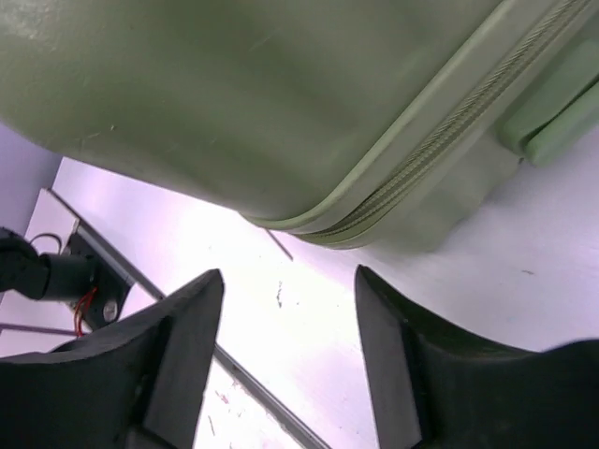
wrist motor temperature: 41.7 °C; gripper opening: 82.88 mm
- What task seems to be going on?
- The robot seems to be about to handle a zippered case on a table.
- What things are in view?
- A green zippered case, a white tabletop, two dark gripper fingers, and a black device with red wires at the left.
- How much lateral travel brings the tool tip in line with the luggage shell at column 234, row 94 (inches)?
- It comes to 0.4 inches left.
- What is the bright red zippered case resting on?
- The case is green, on a white surface.
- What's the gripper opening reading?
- The gripper opening reads 82.88 mm.
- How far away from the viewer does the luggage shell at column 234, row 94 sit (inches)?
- I'd estimate 3.3 inches.
